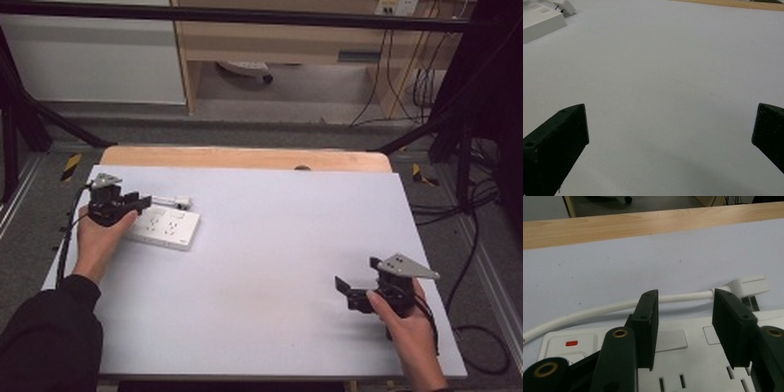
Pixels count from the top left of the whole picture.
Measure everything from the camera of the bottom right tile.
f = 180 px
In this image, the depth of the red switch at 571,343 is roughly 115 mm.
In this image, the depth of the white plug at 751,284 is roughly 147 mm.
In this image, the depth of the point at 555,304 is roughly 163 mm.
